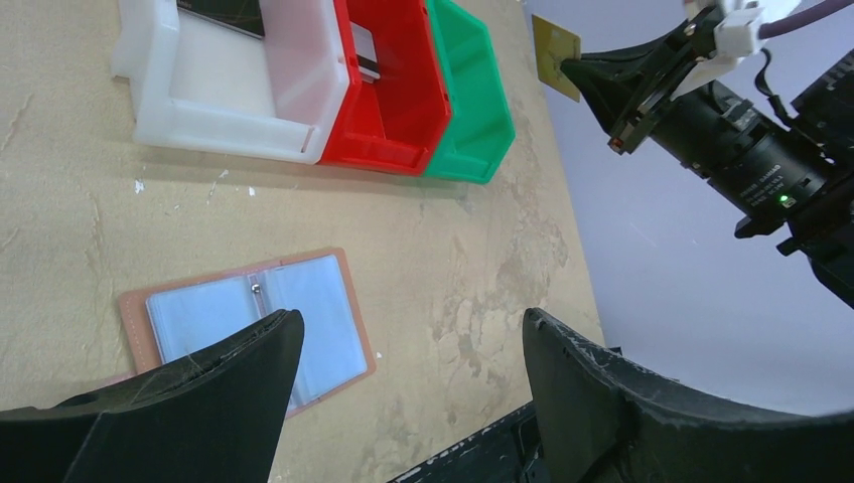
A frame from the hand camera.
Question: How much approach distance remains between the fingertips and the card holder at x=199, y=309?
Answer: Measured along the approach axis, the fingertips are short of the card holder at x=199, y=309 by 2.4 in.

Question: What's the distance between the gripper's fingertips and the gold card?
Answer: The gold card sits 13.0 in from the gripper's fingertips.

Question: For the next grasp on the card holder at x=199, y=309, shift left or shift right?
Answer: For alignment with the card holder at x=199, y=309, the direction of travel is left.

